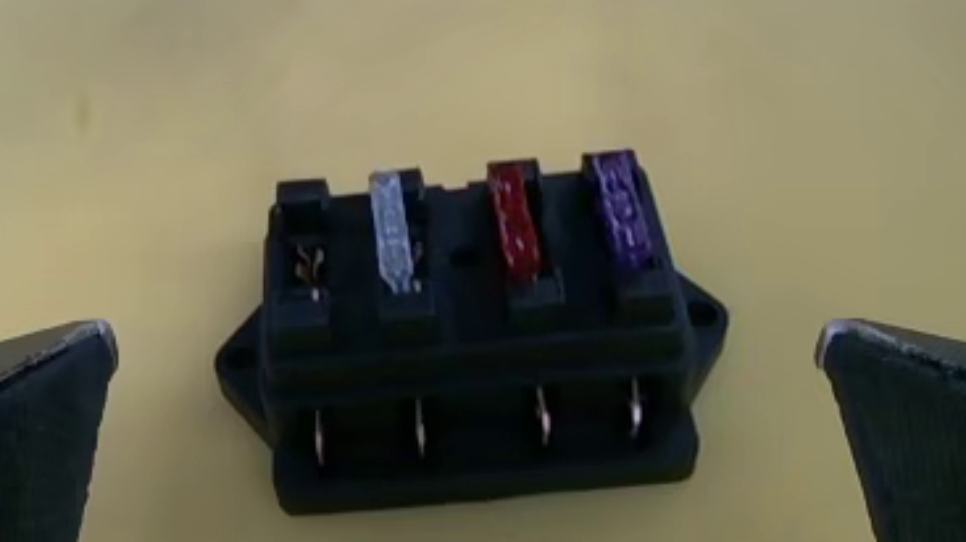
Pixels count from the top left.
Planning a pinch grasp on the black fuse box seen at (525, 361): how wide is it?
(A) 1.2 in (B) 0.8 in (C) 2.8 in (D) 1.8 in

D

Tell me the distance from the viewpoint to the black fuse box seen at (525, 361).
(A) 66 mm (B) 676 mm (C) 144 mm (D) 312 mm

C

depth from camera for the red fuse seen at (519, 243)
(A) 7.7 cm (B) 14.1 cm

B

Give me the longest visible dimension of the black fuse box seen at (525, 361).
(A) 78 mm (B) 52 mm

A

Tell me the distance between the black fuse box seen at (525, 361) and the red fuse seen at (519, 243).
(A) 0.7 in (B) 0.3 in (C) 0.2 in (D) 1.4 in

A

